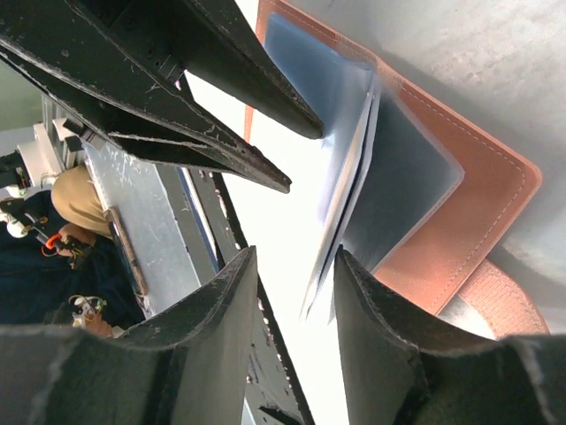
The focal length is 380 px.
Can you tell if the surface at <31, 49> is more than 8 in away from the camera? no
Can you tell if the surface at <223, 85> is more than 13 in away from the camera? no
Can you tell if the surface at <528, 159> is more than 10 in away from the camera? no
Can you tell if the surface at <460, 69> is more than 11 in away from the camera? no
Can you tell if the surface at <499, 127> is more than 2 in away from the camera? yes
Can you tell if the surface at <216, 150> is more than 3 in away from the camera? yes
